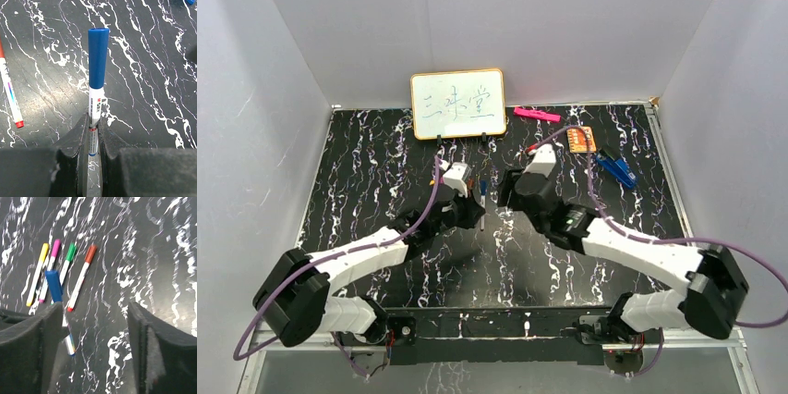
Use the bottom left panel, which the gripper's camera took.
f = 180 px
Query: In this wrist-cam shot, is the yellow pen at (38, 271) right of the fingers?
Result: No
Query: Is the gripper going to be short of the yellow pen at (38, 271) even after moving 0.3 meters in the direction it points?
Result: No
